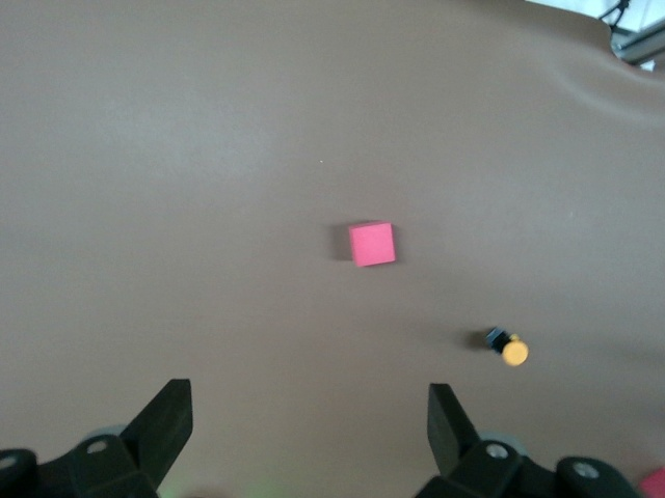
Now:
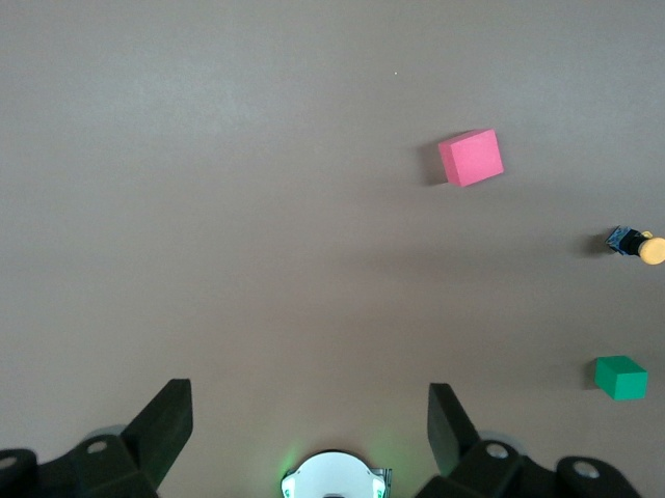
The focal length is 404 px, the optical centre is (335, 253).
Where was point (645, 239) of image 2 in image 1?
[510, 340]
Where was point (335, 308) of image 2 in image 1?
[233, 355]
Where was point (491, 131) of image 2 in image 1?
[388, 224]
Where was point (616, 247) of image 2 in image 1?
[490, 345]
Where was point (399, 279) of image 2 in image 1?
[297, 339]
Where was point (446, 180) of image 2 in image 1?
[350, 258]
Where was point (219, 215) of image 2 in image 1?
[145, 250]
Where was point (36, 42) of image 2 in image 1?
[18, 72]
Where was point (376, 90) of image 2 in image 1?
[303, 172]
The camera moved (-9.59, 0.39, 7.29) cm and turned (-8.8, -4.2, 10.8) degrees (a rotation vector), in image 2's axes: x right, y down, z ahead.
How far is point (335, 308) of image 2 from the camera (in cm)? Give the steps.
Same point in image 1: (233, 355)
Lens distortion: small
Without the rotation = (233, 355) rotated by (8.8, 4.2, -10.8) degrees = (281, 304)
Disparity in x = 281 - 335 = -54 px
Pixels from centre = 281 - 335 = -54 px
Depth = (focal length * move right - pixels from centre * move ahead) / disparity = (404 * (-9.59) - (-54) * 7.29) / (-54) = (-3874.36 - (-393.66)) / (-54) = -3480.7 / (-54) = 64.5 cm
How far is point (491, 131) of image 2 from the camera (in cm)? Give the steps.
Same point in image 1: (388, 224)
Lens distortion: small
Without the rotation = (388, 224) rotated by (8.8, 4.2, -10.8) degrees = (407, 147)
Disparity in x = 407 - 491 = -84 px
Pixels from centre = 407 - 335 = 72 px
Depth = (focal length * move right - pixels from centre * move ahead) / disparity = (404 * (-9.59) - 72 * 7.29) / (-84) = (-3874.36 - 524.88) / (-84) = -4399.24 / (-84) = 52.4 cm
